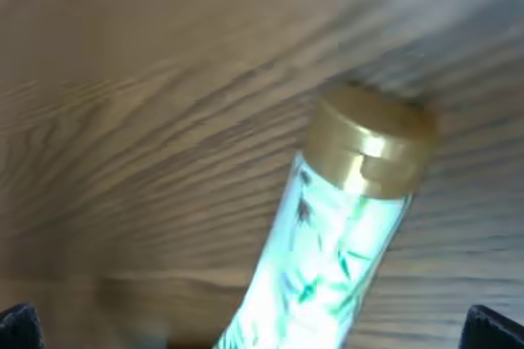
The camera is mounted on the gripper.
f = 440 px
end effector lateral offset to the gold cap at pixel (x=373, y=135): 4 cm right
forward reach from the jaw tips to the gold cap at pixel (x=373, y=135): 7 cm
